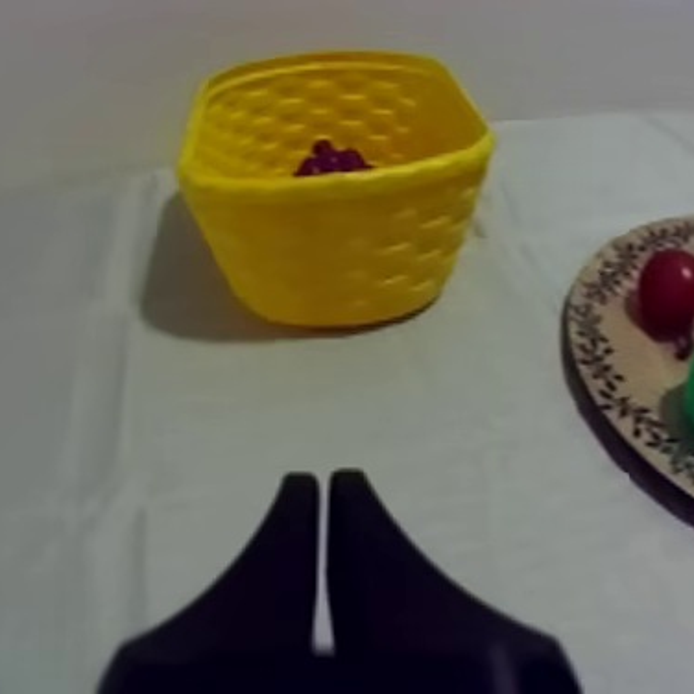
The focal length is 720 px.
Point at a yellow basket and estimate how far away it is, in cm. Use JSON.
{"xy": [333, 242], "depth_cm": 39.7}
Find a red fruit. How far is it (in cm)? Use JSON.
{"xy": [676, 285], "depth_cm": 39.3}
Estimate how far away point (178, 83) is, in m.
0.63
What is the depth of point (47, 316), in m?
0.50
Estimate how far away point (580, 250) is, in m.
0.50
